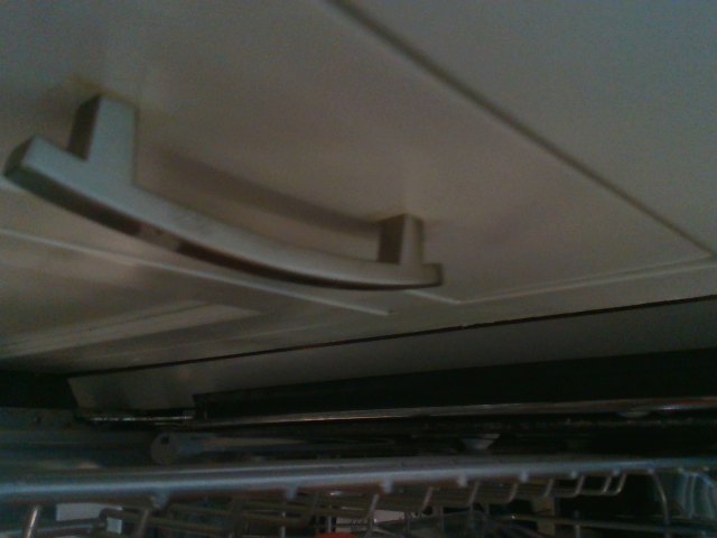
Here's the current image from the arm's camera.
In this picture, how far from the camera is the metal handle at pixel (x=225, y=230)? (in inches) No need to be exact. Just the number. 6
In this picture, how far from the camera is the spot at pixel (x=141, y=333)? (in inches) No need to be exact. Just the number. 17
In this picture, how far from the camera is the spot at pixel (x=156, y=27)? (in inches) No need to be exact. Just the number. 5
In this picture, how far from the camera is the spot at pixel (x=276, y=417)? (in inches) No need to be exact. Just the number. 22
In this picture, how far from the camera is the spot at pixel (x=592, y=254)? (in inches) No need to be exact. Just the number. 10
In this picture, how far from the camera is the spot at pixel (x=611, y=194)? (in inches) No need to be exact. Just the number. 8
